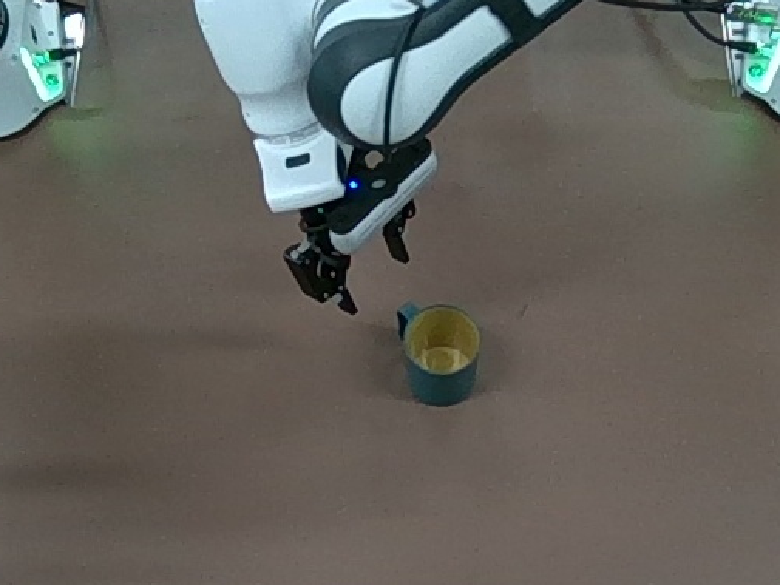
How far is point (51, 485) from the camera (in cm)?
113.1
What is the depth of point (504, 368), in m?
1.169
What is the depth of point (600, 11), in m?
1.348
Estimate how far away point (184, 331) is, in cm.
119.7
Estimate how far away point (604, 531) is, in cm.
110.0
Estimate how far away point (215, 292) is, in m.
1.212
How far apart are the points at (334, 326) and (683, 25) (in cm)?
62.5
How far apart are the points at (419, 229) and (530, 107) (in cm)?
22.4
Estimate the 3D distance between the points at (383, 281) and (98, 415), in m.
0.366
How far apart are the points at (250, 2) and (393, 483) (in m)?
0.542
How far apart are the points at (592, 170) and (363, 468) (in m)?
0.479
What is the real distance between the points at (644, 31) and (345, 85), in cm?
79.1
